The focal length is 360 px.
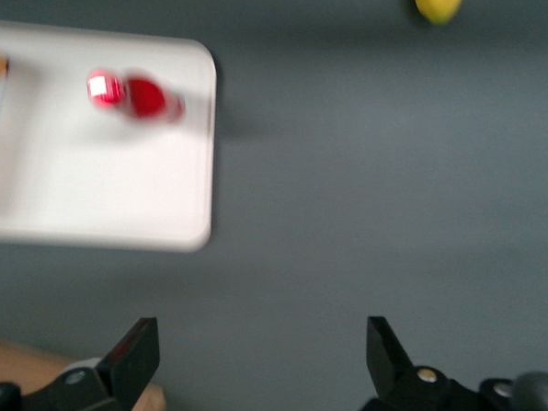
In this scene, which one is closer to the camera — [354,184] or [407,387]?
[407,387]

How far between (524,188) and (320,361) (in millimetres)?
394

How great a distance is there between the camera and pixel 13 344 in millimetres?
507

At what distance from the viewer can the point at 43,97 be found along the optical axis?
0.46m

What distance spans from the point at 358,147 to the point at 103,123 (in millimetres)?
343

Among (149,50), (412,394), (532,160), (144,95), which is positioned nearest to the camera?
(412,394)

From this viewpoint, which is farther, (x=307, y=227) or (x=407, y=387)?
(x=307, y=227)

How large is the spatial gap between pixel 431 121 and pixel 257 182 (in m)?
0.26

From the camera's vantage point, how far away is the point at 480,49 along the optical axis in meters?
0.47

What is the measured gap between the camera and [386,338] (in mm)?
116

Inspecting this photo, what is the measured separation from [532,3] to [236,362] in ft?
2.15

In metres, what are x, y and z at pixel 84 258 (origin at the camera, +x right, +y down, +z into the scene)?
(-0.264, 0.074, 0.496)

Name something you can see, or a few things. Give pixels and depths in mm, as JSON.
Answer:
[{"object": "tray", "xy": [93, 192], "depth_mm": 481}]

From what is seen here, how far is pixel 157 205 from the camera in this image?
48.7 centimetres

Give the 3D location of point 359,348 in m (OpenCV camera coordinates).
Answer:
(0.130, 0.217, 0.534)

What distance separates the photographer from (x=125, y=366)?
0.371 feet

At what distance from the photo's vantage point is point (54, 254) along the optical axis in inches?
19.43

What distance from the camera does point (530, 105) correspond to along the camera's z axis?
48.5cm
